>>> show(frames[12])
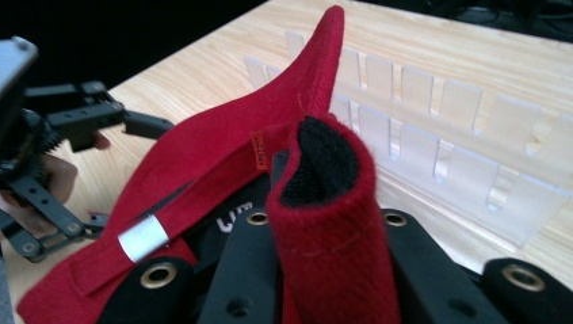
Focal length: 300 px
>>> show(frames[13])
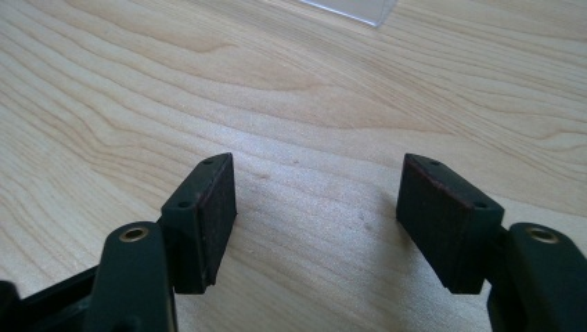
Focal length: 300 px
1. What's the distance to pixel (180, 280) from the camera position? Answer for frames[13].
7 centimetres
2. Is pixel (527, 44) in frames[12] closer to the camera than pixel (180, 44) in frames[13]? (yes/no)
No
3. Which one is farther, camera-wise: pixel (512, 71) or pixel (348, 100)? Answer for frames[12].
Pixel (512, 71)
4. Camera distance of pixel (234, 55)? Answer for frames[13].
15 centimetres
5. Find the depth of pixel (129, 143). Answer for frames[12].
37 centimetres
